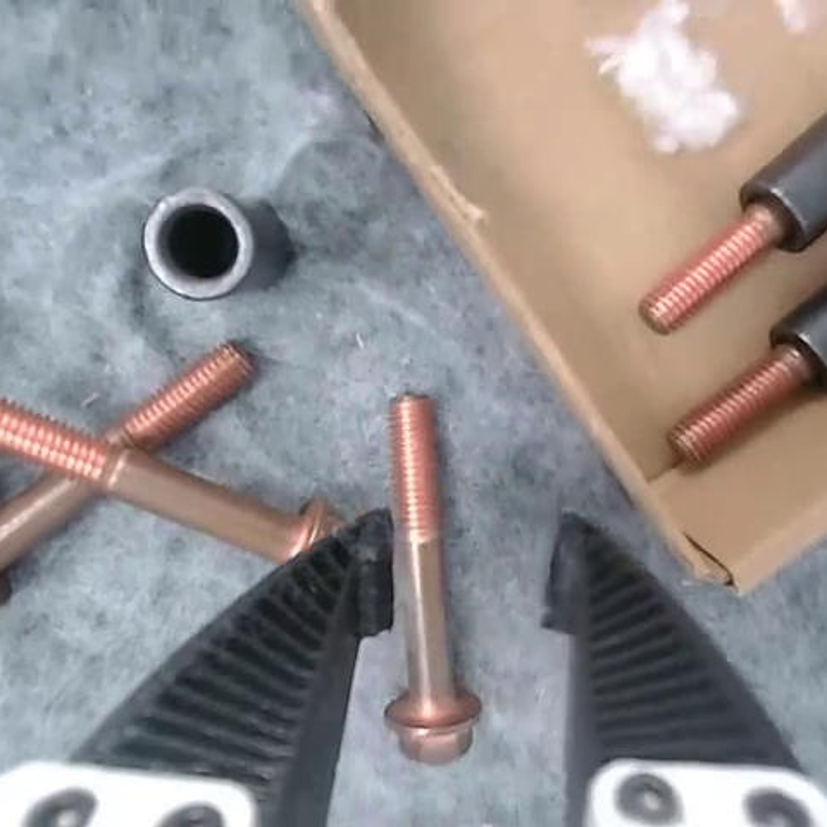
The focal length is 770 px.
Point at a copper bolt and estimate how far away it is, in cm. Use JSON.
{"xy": [435, 715], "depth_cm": 15.8}
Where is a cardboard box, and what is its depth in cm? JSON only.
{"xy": [522, 145], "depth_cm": 15.7}
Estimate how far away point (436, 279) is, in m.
0.160
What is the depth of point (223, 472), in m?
0.159
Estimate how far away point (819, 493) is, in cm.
13.4
